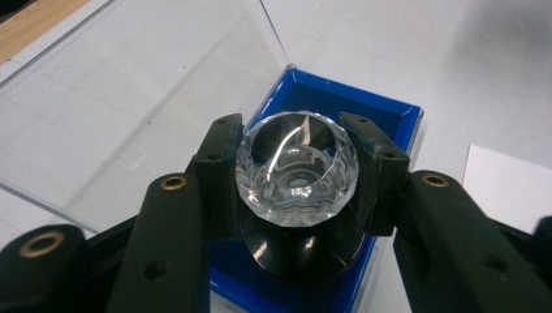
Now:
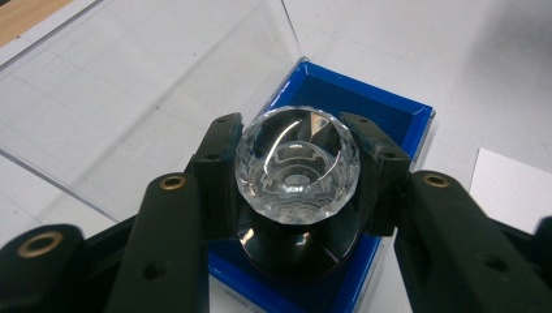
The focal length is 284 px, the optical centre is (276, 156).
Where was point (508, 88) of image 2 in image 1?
[495, 83]
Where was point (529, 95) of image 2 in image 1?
[516, 89]
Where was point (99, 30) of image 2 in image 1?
[89, 49]
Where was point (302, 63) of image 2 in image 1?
[290, 70]
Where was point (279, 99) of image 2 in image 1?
[268, 108]
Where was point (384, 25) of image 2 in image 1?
[370, 27]
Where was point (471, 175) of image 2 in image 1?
[463, 172]
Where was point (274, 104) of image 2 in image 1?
[263, 113]
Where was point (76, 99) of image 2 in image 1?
[68, 119]
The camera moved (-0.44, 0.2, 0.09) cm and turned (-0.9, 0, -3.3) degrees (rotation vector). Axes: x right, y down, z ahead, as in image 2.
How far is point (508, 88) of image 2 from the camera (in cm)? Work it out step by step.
Match in image 1: (495, 83)
Lens distortion: small
Corrected for the turn = (495, 83) rotated by (0.9, 0, 3.3) degrees = (500, 91)
Shift in x = 500 - 508 = -8 px, too small to triangulate
Depth by eye ~ 18.3 cm
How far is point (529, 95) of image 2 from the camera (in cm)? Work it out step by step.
Match in image 1: (516, 89)
Lens distortion: small
Corrected for the turn = (516, 89) rotated by (0.9, 0, 3.3) degrees = (520, 98)
Shift in x = 520 - 529 = -9 px, too small to triangulate
Depth by eye ~ 17.9 cm
